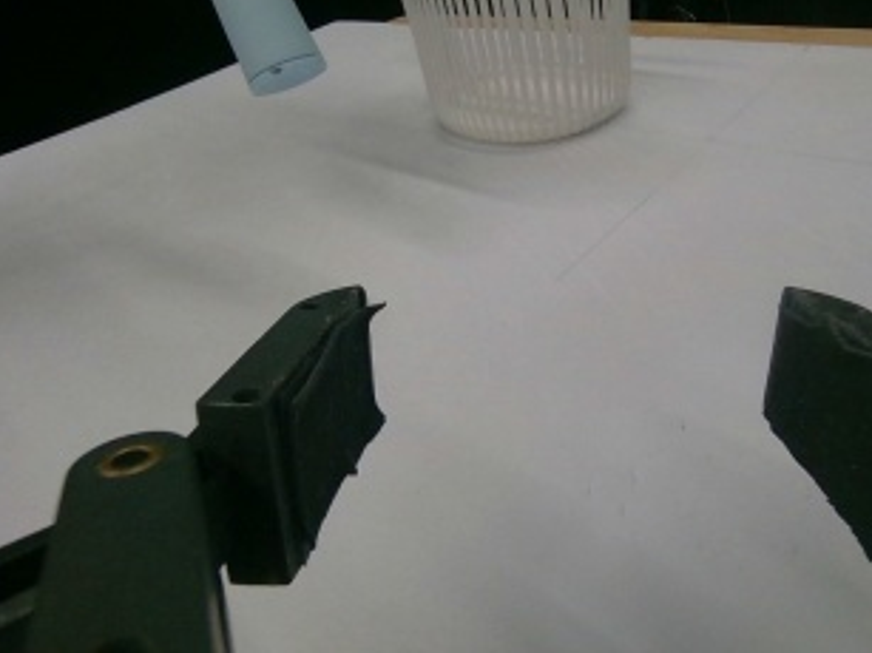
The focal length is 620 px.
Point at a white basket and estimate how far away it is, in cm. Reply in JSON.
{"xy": [521, 35], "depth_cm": 30.1}
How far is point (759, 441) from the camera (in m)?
0.170
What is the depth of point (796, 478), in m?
0.160
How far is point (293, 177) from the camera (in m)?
0.364
